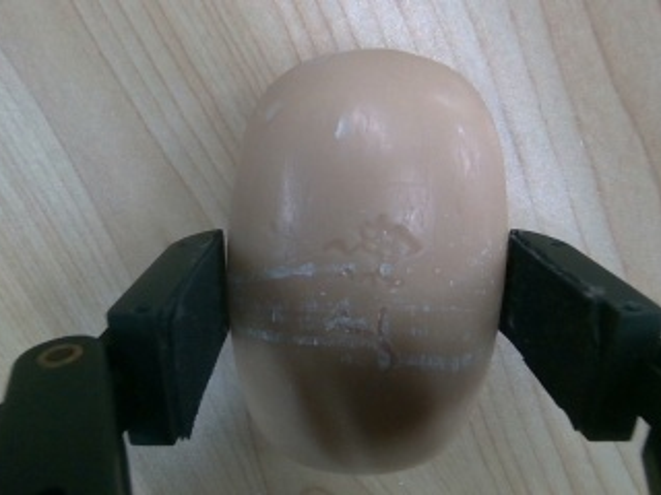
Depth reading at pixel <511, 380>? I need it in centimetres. 11.6 cm.
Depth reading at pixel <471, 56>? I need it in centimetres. 10.3 cm.
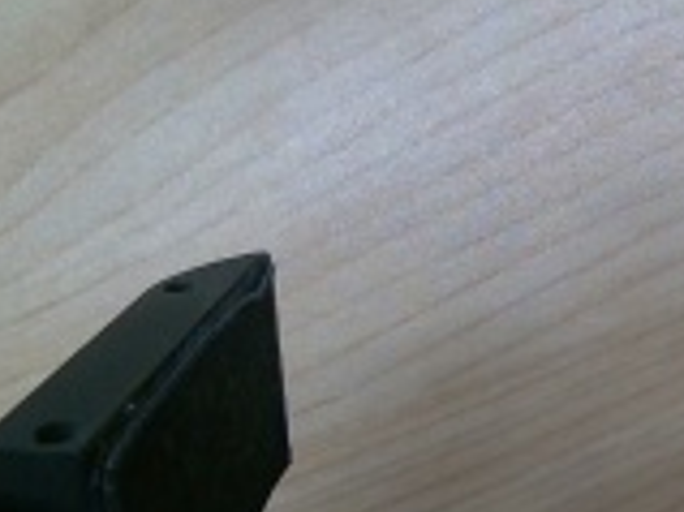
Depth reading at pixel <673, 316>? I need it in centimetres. 13.3 cm.
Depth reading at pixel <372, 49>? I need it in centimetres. 14.9 cm.
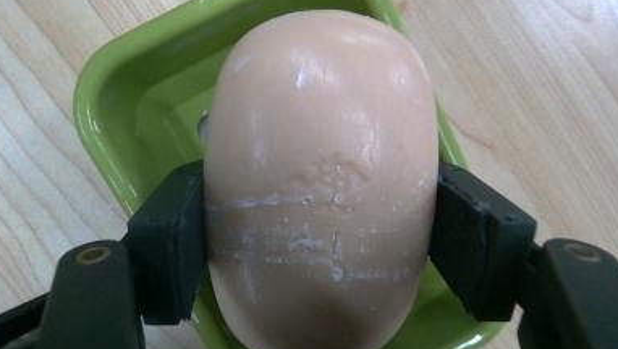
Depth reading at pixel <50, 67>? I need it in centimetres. 11.9 cm.
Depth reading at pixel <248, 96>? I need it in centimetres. 6.9 cm.
